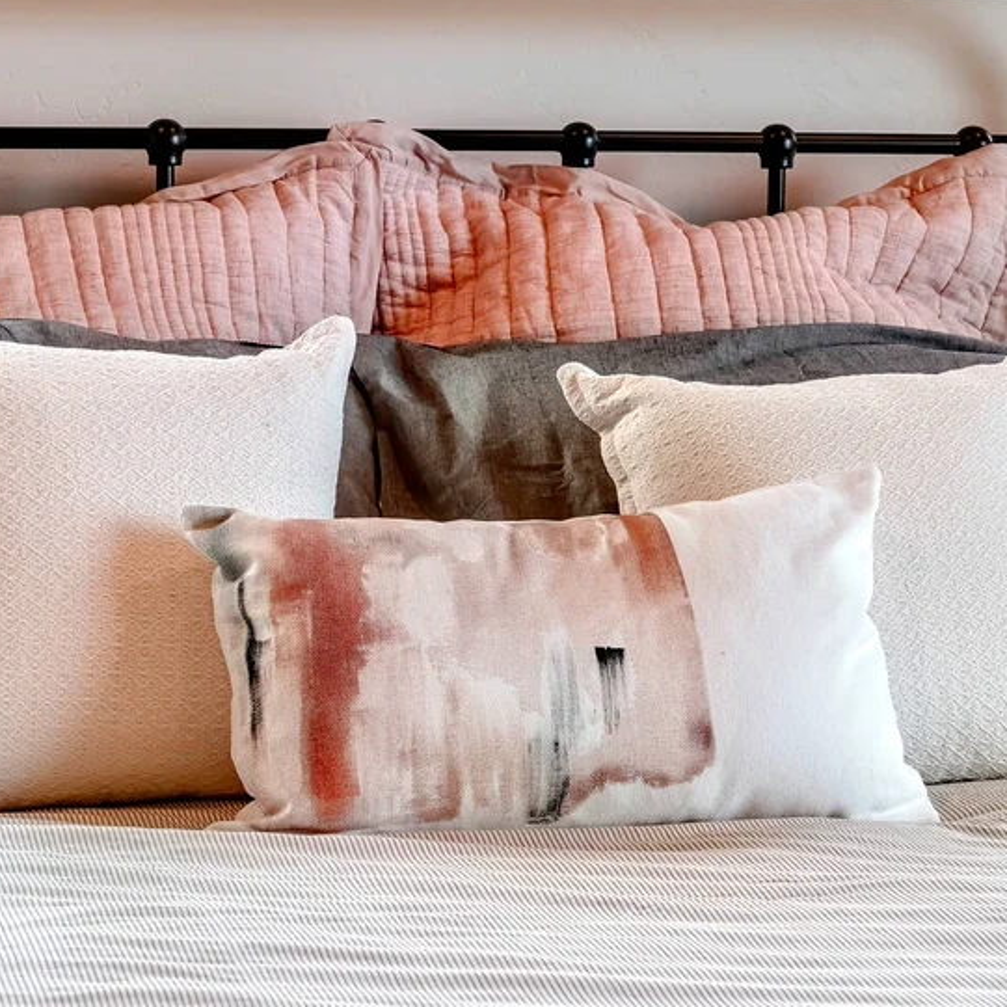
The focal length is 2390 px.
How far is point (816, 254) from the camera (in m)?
2.193
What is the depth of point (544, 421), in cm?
197.0
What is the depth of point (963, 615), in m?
1.754
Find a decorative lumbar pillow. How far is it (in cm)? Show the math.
Pixel: (559, 665)
Edge pixels: (229, 665), (883, 665)
Size in the image = 883 - 229 = 654 px
True size: about 43.7 cm
Depth = focal length * true size / size in the image = 2390 * 43.7 / 654 = 159.7 cm
